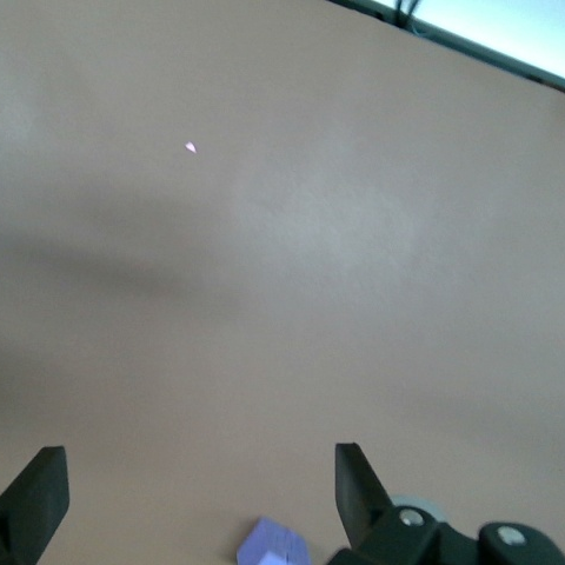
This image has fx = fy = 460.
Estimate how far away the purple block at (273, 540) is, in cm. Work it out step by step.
Actual size ≈ 7.0 cm
Edges: (245, 540), (304, 540)
Apparent size = 304 - 245 = 59 px
Distance from the camera = focal length × actual size / apparent size = 460 × 7.0 / 59 = 54.6 cm
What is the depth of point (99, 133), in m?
0.47
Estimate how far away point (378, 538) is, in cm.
9.8
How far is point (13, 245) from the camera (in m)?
0.49
